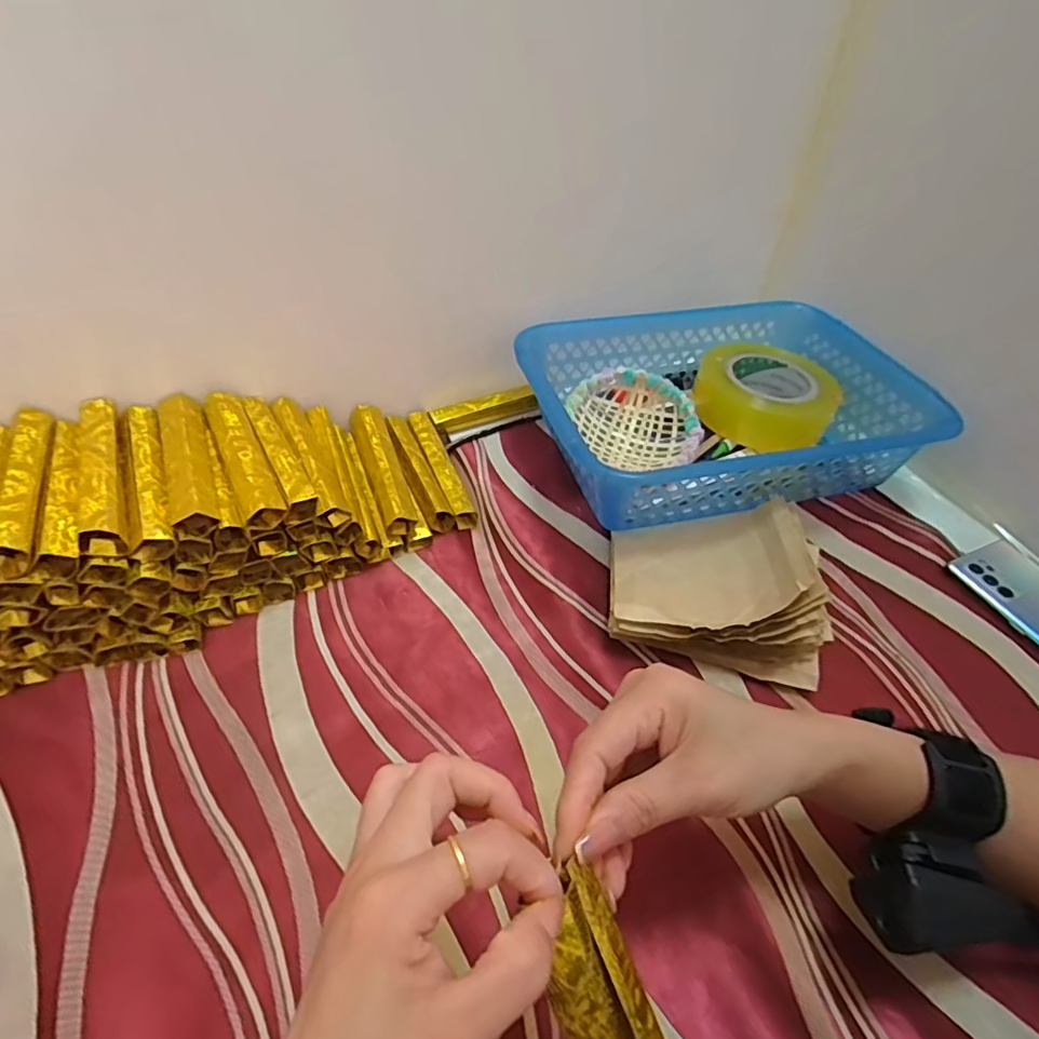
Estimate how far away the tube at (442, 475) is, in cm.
54.4
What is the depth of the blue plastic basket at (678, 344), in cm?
55.2
